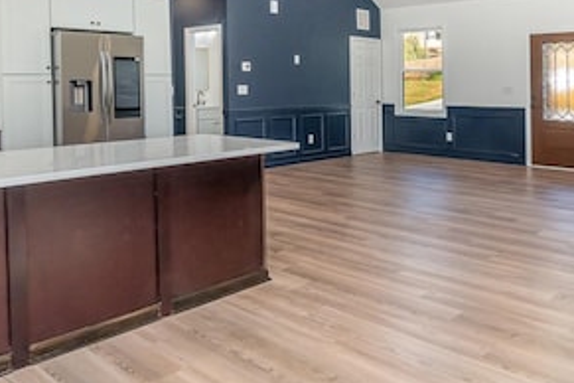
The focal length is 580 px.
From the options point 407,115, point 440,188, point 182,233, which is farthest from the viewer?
point 407,115

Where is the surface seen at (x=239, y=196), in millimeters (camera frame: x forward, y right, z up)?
(3534, -290, -14)

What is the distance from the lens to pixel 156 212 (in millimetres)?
3102

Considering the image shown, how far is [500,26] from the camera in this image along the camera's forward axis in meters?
8.44

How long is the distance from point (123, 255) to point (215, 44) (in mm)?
5298

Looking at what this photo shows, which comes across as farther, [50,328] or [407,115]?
[407,115]

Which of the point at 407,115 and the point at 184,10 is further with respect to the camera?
the point at 407,115

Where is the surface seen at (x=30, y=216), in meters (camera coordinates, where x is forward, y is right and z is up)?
(2.61, -1.15, -0.10)

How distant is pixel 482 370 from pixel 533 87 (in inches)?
260

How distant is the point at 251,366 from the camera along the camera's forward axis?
8.79 ft

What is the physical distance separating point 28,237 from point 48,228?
10 cm

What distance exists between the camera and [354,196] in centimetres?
636

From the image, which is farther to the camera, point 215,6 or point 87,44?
point 215,6

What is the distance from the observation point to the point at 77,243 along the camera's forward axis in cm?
279

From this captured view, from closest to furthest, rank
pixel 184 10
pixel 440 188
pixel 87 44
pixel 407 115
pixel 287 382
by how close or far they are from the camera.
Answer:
pixel 287 382 < pixel 87 44 < pixel 440 188 < pixel 184 10 < pixel 407 115

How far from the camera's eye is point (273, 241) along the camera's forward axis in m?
4.62

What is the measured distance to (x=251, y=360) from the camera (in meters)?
2.74

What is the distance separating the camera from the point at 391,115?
32.7ft

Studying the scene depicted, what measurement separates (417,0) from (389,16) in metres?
0.65

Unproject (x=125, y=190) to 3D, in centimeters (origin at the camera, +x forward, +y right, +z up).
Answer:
(294, -82, 2)

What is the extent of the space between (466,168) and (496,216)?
296 centimetres

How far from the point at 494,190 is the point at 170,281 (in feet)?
14.9

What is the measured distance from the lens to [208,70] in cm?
808
